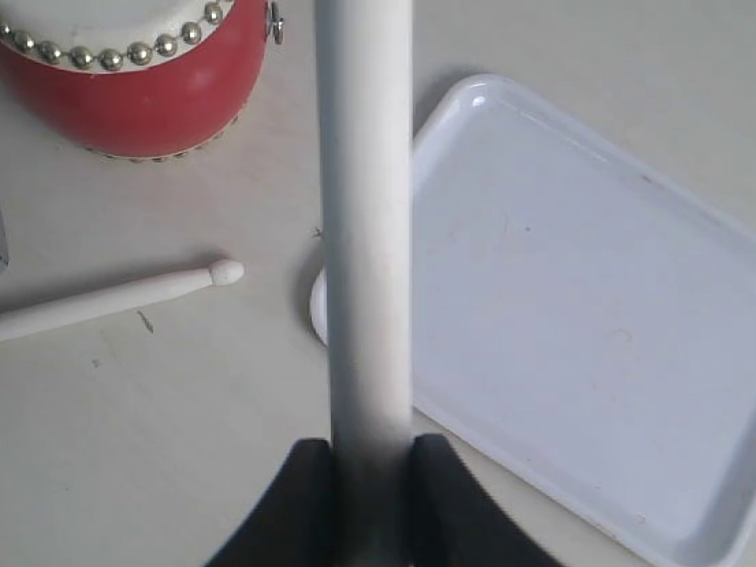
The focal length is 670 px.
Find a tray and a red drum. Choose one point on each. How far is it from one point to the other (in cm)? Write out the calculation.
Tray: pixel (604, 340), depth ~ 38.2 cm
Red drum: pixel (137, 78), depth ~ 29.3 cm
Difference in the image plane ~ 26.3 cm
Depth difference = 38.2 - 29.3 = 8.9 cm
Total distance = sqrt(difference in the image plane**2 + depth difference**2) = sqrt(26.3**2 + 8.9**2) = 27.8 cm
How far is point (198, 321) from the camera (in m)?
0.364
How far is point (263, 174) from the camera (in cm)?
38.7
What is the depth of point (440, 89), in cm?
41.1
